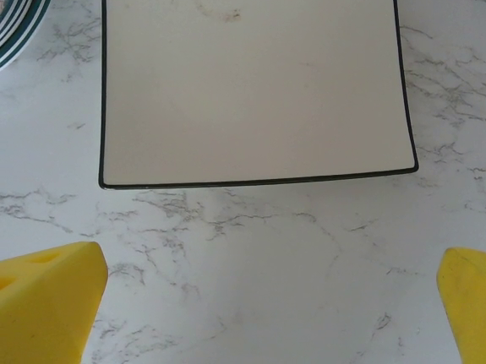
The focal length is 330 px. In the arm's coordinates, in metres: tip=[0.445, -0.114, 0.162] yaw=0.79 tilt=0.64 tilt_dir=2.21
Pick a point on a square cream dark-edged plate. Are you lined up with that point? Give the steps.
Square cream dark-edged plate: pixel (253, 77)
Where the gripper would land if lowered straight down: (250, 224)
Gap right in the picture ≈ 0.001 m
Gap up in the picture ≈ 0.110 m
Picture right, in the arm's axes = (cos(yaw), sin(yaw)) = (cos(0.79), sin(0.79)) = (0.704, 0.710)
Picture up, in the arm's axes = (-sin(yaw), cos(yaw)) = (-0.710, 0.704)
Move = gap right * picture right + gap up * picture up = 0.001 * (0.704, 0.710) + 0.110 * (-0.710, 0.704) = (-0.077, 0.078) m
New position = tip + move = (0.445, -0.114) + (-0.077, 0.078) = (0.368, -0.036) m
Distance to move = sqrt((-0.077)^2 + 0.078^2) = 0.110 m
Lined up (within 0.02 m)? 0.110 >= 0.02, so no
